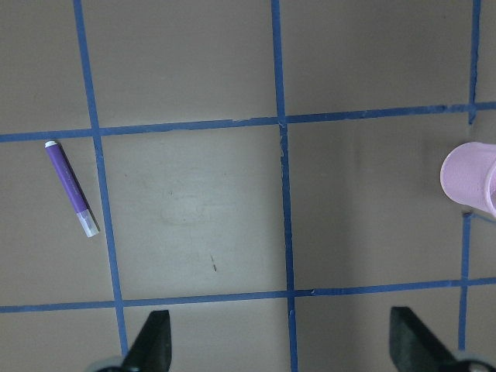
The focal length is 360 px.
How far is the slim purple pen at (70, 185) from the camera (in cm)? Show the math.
Actual size ~ 13.4 cm
Opposite edges: (49, 141), (94, 235)
Size in the image = sqrt((94 - 49)**2 + (235 - 141)**2) = 104 px
Distance = focal length * actual size / size in the image = 360 * 13.4 / 104 = 46.4 cm
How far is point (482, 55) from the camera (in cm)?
44.6
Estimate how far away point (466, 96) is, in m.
0.46
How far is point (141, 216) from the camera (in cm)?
48.4
